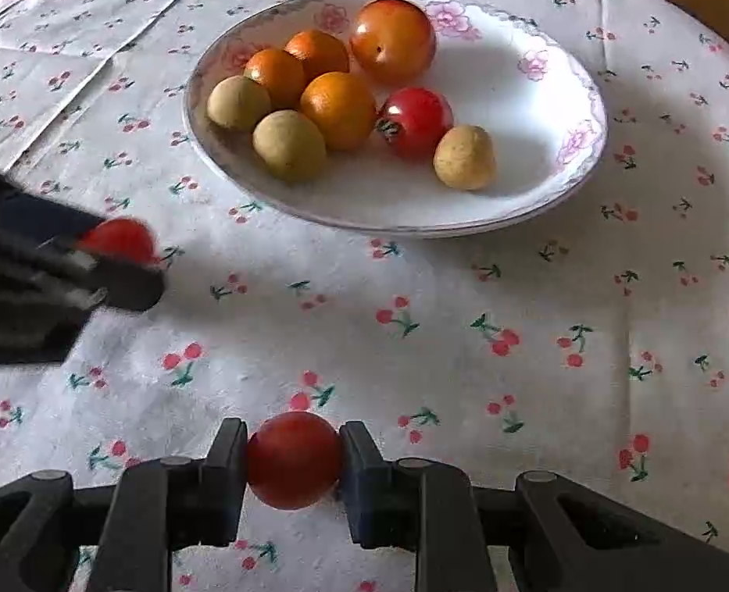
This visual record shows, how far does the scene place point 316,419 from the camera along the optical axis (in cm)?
13.3

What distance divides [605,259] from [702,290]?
0.147 feet

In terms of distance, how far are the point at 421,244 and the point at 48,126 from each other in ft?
0.656

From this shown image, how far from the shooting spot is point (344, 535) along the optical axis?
15.6 centimetres

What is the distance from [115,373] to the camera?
182mm

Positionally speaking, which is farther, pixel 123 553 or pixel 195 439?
pixel 195 439

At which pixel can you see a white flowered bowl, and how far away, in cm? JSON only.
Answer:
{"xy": [558, 179], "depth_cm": 20.8}

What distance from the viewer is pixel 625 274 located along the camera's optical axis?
0.212 m

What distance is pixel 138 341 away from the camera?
19.0cm

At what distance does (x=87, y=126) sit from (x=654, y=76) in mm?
312

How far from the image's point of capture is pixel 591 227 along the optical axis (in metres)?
0.225

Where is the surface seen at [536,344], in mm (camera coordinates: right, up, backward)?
(59, -16, -194)

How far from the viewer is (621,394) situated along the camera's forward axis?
182 millimetres

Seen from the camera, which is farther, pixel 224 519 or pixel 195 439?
pixel 195 439

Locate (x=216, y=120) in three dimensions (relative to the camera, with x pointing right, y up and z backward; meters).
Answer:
(-0.056, 0.069, -0.214)

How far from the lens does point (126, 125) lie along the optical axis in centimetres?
26.1

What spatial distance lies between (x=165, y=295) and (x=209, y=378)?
0.039 metres

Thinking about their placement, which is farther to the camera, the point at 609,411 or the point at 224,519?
the point at 609,411
